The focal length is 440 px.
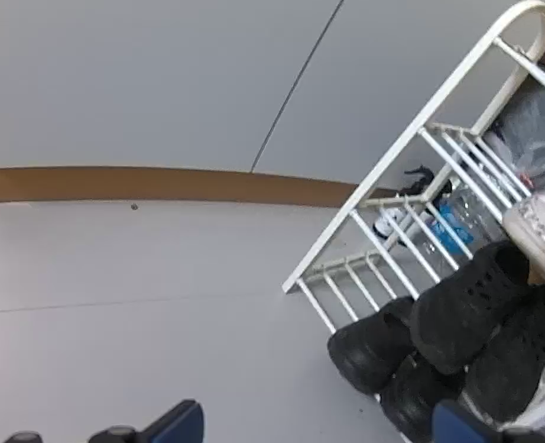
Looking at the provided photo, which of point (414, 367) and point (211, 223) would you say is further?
point (211, 223)

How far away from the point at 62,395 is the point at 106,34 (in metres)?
0.489

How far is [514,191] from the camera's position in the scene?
1.957 feet

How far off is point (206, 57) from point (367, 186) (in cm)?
31.4

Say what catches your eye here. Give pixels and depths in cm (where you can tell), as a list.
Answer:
- rack (511, 46)
- floor (115, 300): 64.4 cm

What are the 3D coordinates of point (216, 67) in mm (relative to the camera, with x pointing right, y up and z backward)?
(-89, 241, -645)

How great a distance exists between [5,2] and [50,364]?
492 millimetres

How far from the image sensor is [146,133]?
696 millimetres

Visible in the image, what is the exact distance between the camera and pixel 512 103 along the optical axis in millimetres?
978

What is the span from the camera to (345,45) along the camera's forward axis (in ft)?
2.241

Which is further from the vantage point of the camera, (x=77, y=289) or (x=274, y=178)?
(x=274, y=178)

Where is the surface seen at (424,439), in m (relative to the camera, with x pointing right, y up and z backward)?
(0.228, -0.323, -0.569)

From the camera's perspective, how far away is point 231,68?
2.152 feet

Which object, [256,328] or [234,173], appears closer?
[256,328]

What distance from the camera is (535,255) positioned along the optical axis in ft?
1.337

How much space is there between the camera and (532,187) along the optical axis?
0.964 m

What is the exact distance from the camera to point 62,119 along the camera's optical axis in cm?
60.9

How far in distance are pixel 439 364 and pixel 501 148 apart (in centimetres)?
76.1
